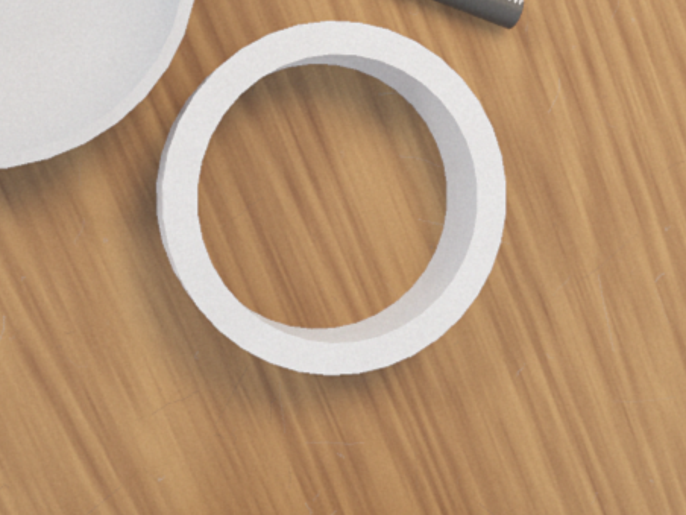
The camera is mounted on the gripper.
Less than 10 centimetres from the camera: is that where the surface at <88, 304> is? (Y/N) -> N
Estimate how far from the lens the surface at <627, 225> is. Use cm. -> approximately 30.4 centimetres
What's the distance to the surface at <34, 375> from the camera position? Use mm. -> approximately 264 millimetres
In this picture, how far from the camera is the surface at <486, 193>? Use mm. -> approximately 265 millimetres
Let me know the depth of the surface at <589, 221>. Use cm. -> approximately 30.0 centimetres
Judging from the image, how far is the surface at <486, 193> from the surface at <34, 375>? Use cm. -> approximately 13.0 centimetres
